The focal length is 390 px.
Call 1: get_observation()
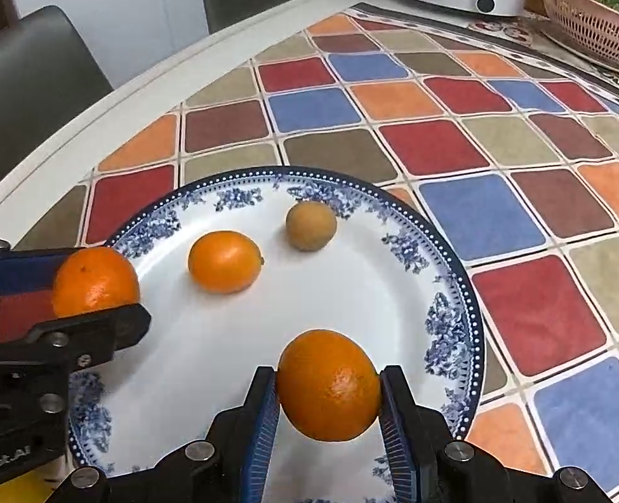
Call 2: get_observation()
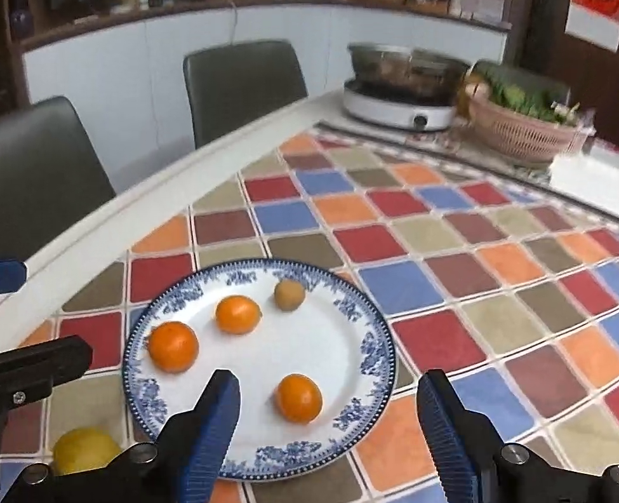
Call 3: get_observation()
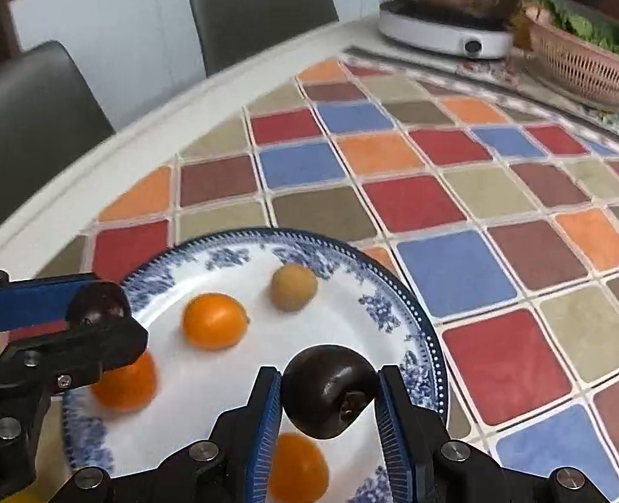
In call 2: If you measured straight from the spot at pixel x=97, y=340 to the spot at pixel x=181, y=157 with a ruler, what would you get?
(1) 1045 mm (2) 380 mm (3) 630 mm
(1)
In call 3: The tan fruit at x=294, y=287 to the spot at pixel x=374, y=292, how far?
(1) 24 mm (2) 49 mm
(2)
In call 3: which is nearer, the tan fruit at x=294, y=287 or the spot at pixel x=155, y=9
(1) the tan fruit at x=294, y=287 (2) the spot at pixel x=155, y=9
(1)
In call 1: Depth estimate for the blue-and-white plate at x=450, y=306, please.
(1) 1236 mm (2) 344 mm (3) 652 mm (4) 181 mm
(4)
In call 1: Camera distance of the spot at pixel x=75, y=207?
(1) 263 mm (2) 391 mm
(1)
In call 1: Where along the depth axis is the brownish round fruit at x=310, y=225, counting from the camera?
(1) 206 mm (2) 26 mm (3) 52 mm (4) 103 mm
(1)
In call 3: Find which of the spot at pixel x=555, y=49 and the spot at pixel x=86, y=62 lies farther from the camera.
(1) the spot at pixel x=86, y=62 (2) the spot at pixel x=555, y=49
(1)
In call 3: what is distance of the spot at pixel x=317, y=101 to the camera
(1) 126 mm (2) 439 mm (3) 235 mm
(2)
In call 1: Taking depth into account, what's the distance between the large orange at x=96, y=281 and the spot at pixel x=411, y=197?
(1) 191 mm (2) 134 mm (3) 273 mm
(1)
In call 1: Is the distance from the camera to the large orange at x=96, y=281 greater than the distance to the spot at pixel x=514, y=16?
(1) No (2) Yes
(1)
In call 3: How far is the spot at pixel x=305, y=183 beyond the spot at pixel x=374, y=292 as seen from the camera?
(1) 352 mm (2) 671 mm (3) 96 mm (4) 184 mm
(3)
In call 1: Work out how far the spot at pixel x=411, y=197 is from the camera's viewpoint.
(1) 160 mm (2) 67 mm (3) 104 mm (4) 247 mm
(4)
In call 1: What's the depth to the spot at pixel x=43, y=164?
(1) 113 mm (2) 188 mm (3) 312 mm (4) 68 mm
(3)
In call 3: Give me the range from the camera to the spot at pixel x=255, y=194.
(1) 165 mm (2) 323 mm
(2)
